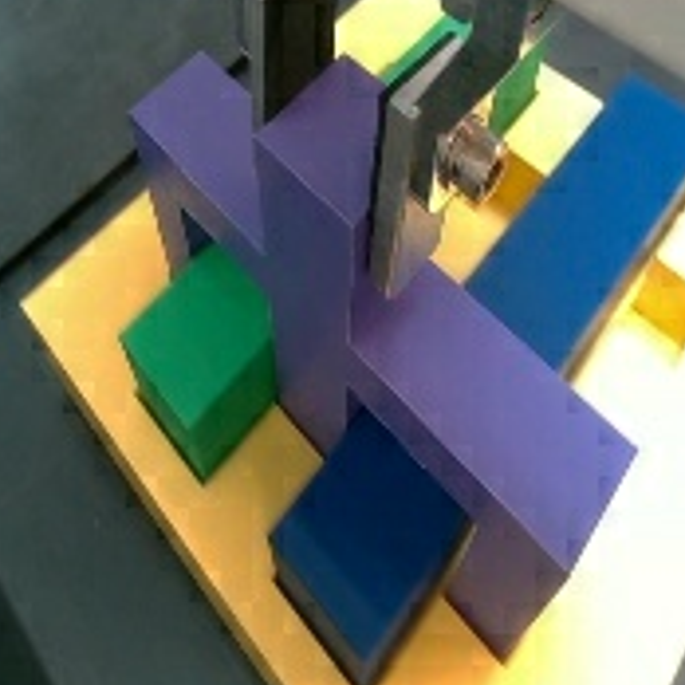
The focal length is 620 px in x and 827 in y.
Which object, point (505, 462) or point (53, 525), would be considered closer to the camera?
point (505, 462)

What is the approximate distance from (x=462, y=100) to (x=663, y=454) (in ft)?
0.465

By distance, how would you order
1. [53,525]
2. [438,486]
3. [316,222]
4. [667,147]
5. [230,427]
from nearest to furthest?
[316,222] < [438,486] < [230,427] < [667,147] < [53,525]

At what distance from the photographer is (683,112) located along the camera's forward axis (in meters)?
0.240

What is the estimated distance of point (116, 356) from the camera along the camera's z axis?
0.744 feet

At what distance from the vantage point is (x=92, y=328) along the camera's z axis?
0.232 meters

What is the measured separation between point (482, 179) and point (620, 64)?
1.043ft

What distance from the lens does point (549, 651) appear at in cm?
18.4

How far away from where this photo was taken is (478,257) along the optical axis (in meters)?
0.245

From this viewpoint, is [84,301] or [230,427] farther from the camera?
[84,301]

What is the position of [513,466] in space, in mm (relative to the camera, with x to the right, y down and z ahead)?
(39, 21, 144)

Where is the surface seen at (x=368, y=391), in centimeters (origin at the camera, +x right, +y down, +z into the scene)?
(0.7, 1.0, 16.3)

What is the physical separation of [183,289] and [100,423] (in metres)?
0.050

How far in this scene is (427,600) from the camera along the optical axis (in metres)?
0.172

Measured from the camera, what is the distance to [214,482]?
206 millimetres

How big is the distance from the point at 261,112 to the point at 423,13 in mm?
201

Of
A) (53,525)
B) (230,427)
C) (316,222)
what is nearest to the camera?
(316,222)

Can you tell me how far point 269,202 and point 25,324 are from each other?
0.678 ft

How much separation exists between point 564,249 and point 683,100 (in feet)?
0.693

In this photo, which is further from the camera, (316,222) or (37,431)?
(37,431)

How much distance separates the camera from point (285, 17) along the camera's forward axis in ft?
0.427

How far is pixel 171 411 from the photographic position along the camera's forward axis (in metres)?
0.194

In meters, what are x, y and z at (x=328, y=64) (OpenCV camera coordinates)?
(-0.003, -0.051, 0.150)
